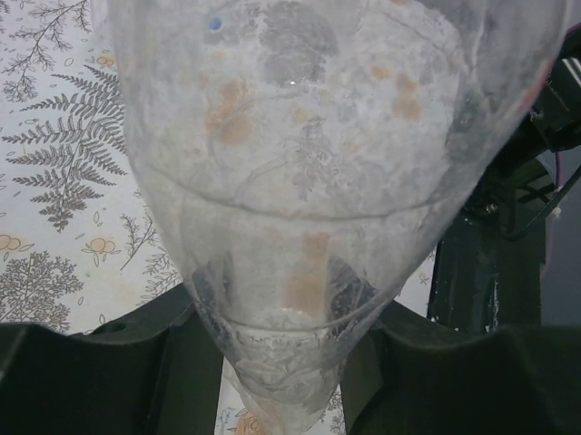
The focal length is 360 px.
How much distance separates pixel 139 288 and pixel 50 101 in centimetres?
17.6

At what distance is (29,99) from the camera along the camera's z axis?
0.285 m

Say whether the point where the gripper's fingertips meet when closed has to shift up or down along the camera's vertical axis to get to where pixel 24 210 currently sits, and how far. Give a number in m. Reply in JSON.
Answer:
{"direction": "up", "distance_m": 0.025}

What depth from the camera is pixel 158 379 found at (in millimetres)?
63

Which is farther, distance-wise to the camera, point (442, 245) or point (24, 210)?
point (442, 245)

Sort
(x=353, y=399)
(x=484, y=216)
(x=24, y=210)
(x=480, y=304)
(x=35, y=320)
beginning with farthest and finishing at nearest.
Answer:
(x=484, y=216), (x=480, y=304), (x=24, y=210), (x=35, y=320), (x=353, y=399)

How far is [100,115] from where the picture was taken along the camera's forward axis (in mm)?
298

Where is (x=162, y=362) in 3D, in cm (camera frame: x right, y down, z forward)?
(-2.2, 2.6, 6.6)

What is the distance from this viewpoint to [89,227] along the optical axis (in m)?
0.260

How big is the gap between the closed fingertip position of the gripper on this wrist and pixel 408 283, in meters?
0.208

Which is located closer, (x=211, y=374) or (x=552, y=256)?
(x=211, y=374)

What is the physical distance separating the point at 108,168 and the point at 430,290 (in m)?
0.298

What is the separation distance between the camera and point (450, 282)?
33.7 centimetres

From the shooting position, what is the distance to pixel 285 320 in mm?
60

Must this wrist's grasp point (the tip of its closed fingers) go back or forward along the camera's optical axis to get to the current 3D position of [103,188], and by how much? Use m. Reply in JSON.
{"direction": "forward", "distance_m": 0.125}

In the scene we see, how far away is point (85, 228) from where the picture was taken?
0.848 ft

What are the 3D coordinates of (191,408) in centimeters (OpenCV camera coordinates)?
(-2.2, 4.5, 8.5)

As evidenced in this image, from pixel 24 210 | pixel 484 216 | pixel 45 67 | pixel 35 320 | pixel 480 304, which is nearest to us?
pixel 35 320

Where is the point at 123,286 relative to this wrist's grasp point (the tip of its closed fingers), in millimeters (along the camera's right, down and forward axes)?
(-112, 29, 101)

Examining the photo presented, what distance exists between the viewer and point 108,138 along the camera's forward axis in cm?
29.2

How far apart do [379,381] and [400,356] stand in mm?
14

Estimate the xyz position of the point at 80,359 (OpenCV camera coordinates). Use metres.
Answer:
(-0.026, 0.017, 0.044)

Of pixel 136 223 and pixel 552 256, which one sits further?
pixel 552 256

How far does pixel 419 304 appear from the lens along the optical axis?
31.6 cm

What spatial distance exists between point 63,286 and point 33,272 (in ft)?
0.072

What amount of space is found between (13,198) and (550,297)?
493mm

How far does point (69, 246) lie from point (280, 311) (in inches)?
9.58
